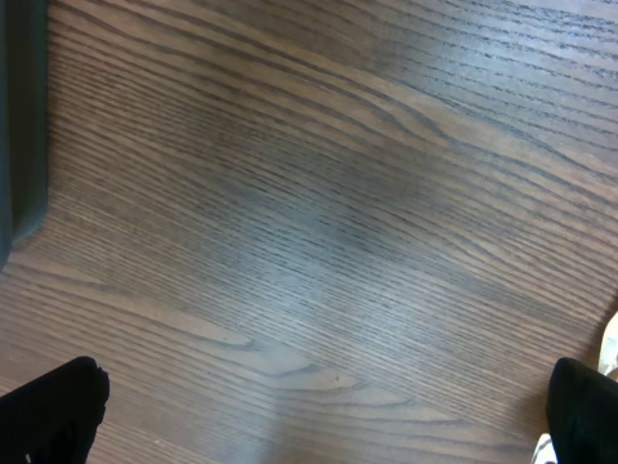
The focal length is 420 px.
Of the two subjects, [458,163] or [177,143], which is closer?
[458,163]

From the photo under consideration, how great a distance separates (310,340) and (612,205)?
16.5 centimetres

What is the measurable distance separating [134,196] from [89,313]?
0.09 m

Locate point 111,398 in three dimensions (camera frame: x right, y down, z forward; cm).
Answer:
(-13.9, 11.8, 29.7)

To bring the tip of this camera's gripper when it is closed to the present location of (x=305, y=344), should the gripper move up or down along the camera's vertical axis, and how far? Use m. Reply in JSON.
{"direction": "down", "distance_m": 0.032}

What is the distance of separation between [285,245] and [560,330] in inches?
5.88

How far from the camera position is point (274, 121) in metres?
0.19

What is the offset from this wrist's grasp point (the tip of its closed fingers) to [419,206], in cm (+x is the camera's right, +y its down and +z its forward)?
(5.0, -4.6, 10.2)

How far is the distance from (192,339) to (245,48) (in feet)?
0.56

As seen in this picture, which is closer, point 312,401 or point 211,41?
point 211,41

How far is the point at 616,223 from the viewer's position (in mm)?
182

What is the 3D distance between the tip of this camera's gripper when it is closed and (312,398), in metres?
0.18

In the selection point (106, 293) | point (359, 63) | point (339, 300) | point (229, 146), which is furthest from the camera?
point (106, 293)

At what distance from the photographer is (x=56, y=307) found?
26.9cm

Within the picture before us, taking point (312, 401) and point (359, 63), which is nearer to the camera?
point (359, 63)

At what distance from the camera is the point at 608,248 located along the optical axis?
187 millimetres

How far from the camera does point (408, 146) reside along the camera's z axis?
0.611 feet

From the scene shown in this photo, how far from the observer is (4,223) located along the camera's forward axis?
18.9cm

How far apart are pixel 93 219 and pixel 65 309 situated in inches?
2.93

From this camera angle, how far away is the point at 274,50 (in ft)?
0.59

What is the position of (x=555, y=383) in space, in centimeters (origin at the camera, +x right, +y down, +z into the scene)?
(5.1, 3.1, 8.5)

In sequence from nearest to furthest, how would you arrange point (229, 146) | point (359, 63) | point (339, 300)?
point (359, 63) < point (229, 146) < point (339, 300)

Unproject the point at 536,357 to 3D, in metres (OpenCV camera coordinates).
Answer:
(0.122, 0.068, 0.220)

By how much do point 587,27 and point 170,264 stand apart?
0.23 metres

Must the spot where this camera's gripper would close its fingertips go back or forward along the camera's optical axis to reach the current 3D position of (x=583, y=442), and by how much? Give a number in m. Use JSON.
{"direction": "back", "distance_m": 0.019}

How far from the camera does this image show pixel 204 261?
0.23 metres

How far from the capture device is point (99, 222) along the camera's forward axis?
236 millimetres
